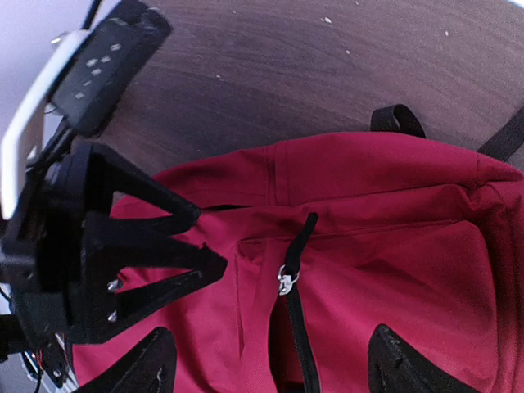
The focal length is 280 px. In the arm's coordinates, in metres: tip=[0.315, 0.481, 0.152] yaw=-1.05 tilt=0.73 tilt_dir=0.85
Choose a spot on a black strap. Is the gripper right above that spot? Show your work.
Black strap: at (397, 118)
Spot straight below the gripper: (300, 315)
Offset right in the image ≈ 0.078 m
Offset up in the image ≈ 0.135 m
Image right, in the arm's axes = (cos(yaw), sin(yaw)) = (cos(-1.05), sin(-1.05)) = (0.498, -0.867)
Image up, in the arm's axes = (-sin(yaw), cos(yaw)) = (0.867, 0.498)
Move = offset right × image right + offset up × image up = 0.078 × (0.498, -0.867) + 0.135 × (0.867, 0.498) = (0.156, 0.000) m
Goal = tip + move = (0.315, 0.481) + (0.156, 0.000) = (0.471, 0.481) m
Length of the move = √(0.156² + 0.000²) = 0.156 m
Lined up (within 0.02 m)? 0.156 ≥ 0.02, so no
